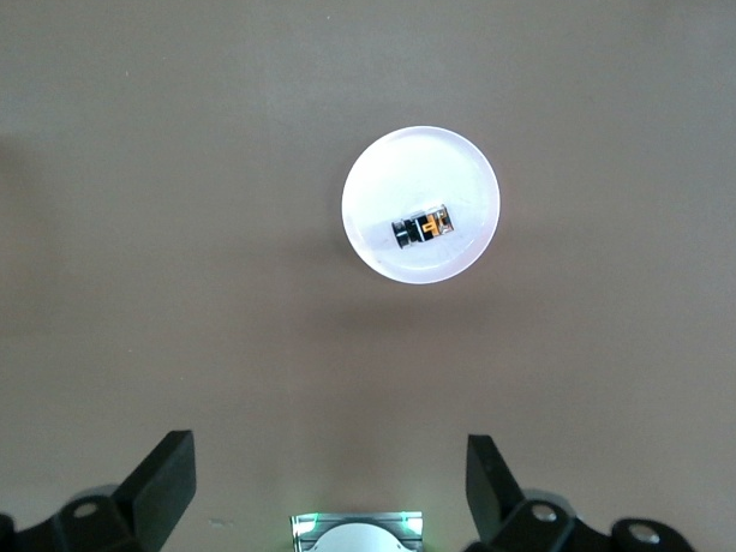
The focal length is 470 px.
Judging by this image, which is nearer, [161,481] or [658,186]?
[161,481]

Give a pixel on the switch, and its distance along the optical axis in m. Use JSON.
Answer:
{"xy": [419, 227], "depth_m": 0.535}

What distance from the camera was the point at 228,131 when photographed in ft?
1.790

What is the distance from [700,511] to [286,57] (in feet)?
2.732

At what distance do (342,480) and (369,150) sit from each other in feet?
1.513

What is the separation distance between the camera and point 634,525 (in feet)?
0.327

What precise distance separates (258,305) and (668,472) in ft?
2.017

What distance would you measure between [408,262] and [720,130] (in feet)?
1.274

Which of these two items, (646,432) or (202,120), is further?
(646,432)

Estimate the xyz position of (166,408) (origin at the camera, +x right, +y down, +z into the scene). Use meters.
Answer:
(-0.282, 0.186, 0.645)

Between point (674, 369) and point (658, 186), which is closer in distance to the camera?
point (658, 186)

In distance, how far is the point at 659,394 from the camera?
0.620 meters

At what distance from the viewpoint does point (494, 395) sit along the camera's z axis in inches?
24.66

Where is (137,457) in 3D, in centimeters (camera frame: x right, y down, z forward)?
(-33.5, 26.4, 66.7)

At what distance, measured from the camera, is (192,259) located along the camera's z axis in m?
0.587

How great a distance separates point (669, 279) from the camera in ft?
1.897

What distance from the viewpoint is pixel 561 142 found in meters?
0.539

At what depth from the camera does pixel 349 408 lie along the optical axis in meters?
0.637

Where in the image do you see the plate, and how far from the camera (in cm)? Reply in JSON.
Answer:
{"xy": [419, 177], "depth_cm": 55.0}
